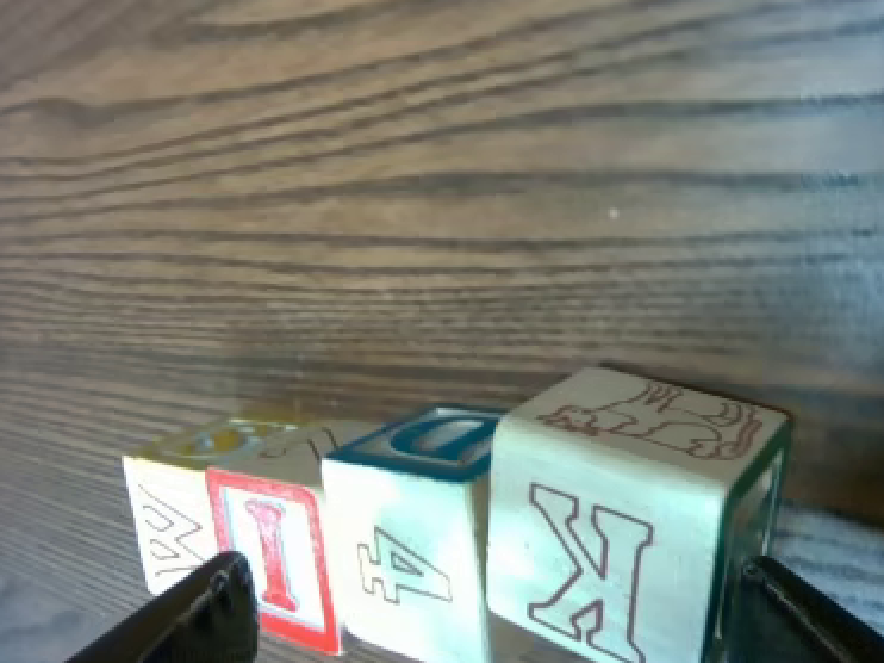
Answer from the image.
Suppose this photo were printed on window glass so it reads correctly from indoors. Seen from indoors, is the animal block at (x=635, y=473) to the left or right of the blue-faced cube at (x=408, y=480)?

right

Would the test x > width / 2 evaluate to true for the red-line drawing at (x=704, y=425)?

yes

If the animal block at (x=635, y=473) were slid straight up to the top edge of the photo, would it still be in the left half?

no

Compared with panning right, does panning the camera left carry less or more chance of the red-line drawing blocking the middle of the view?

less

